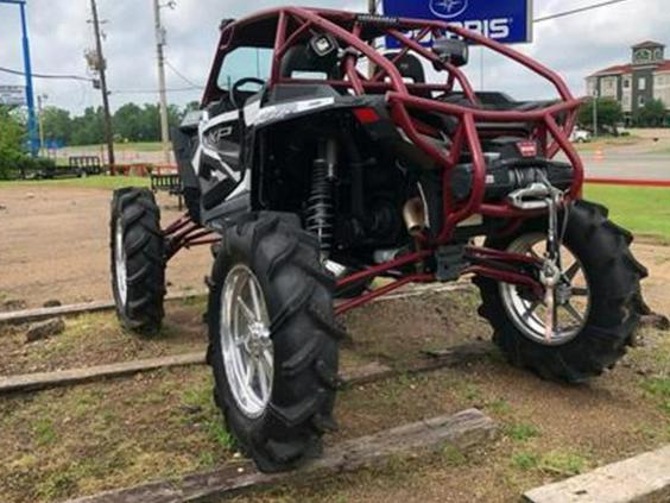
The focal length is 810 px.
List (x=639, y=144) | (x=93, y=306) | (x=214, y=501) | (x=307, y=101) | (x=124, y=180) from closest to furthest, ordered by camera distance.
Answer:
(x=214, y=501)
(x=307, y=101)
(x=93, y=306)
(x=124, y=180)
(x=639, y=144)

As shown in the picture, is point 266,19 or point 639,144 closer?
point 266,19

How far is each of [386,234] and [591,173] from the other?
76.9ft

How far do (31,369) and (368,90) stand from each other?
9.98ft

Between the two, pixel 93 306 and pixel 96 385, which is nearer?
pixel 96 385

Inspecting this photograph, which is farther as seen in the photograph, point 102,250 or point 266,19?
point 102,250

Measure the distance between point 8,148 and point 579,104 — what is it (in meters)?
46.4

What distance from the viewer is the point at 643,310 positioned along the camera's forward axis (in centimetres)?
500

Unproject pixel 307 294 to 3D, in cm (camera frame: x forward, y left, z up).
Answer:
(351, 12, -19)

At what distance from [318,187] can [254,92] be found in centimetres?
162

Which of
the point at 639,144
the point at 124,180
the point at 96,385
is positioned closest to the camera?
the point at 96,385

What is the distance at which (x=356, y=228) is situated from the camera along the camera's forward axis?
4713 millimetres

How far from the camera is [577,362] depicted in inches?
183

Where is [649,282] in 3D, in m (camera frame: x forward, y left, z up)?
(7.72, -3.03, -0.30)

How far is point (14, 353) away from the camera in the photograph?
600cm

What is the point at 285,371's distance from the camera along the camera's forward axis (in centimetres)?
342

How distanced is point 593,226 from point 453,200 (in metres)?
1.05

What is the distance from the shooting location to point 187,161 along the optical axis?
6348 millimetres

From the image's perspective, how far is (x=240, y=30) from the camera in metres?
5.49

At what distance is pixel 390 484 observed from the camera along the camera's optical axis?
3566mm

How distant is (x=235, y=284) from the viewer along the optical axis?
4095mm

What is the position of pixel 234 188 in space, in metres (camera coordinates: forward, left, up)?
(5.15, 0.64, 0.40)

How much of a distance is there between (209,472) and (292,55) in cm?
251
